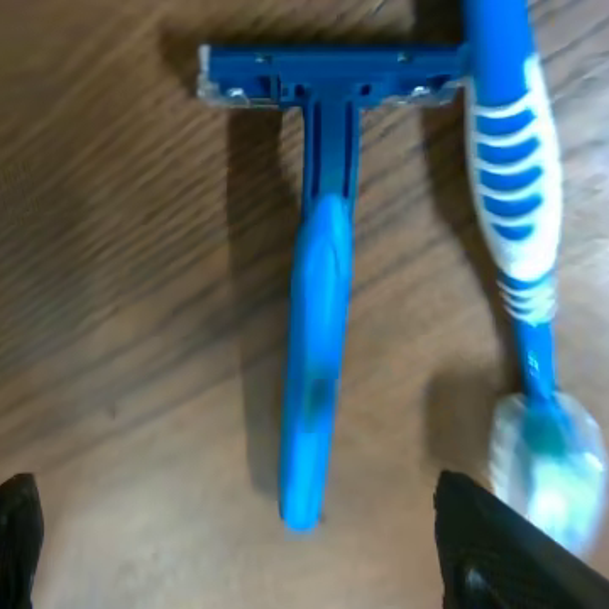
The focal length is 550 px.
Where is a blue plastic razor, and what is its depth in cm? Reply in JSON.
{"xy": [334, 82], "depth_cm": 9.6}
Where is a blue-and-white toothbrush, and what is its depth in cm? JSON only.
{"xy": [547, 454], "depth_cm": 11.7}
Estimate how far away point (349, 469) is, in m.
0.148
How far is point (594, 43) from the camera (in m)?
0.097
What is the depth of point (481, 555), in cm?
7.7
